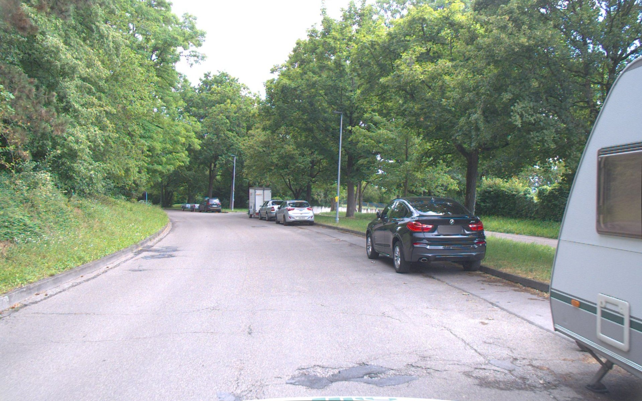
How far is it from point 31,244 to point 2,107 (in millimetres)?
3124

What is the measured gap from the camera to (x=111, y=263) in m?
13.0

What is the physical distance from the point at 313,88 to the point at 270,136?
39.3 ft

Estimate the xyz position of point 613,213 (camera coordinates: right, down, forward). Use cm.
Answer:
(218, 12, 409)

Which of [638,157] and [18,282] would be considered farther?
[18,282]

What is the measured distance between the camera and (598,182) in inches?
168

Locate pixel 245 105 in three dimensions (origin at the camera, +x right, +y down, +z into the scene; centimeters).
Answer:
(-984, -1076, 6618)

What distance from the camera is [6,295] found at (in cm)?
760

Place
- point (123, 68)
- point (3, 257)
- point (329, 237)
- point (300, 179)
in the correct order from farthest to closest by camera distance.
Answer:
1. point (300, 179)
2. point (123, 68)
3. point (329, 237)
4. point (3, 257)

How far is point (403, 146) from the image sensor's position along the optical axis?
24632 millimetres

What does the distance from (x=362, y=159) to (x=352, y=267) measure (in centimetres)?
1865

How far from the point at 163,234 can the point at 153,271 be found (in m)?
13.0

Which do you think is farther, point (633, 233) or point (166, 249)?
point (166, 249)

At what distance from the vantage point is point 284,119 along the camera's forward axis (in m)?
34.3

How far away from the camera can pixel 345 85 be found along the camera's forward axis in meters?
29.6

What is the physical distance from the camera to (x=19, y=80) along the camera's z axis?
38.7ft

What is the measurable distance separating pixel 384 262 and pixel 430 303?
5663mm

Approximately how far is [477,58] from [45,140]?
11878 mm

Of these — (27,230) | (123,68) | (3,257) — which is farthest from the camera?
(123,68)

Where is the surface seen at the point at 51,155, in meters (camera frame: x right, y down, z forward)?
(-8.44, -1.22, 16.60)

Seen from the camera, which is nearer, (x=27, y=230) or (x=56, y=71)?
(x=27, y=230)

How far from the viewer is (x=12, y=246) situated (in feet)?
35.8

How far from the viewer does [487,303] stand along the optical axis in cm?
822
